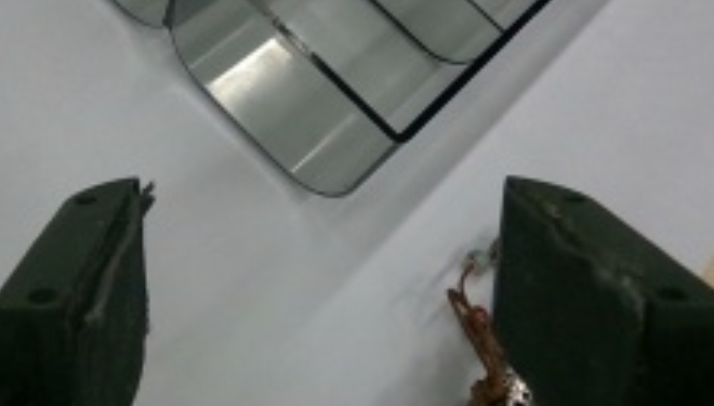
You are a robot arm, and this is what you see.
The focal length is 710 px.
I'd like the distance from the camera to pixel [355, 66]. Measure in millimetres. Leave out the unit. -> 197
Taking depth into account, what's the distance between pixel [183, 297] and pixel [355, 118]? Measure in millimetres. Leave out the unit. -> 57
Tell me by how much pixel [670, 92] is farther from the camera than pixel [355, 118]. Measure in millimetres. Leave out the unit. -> 97
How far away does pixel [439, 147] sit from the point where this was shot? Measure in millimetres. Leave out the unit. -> 199
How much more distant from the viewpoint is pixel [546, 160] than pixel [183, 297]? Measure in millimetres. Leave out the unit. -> 53
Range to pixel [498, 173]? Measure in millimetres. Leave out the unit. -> 203
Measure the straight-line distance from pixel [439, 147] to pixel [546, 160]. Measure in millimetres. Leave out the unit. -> 34
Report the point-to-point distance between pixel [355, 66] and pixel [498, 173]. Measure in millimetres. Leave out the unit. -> 50
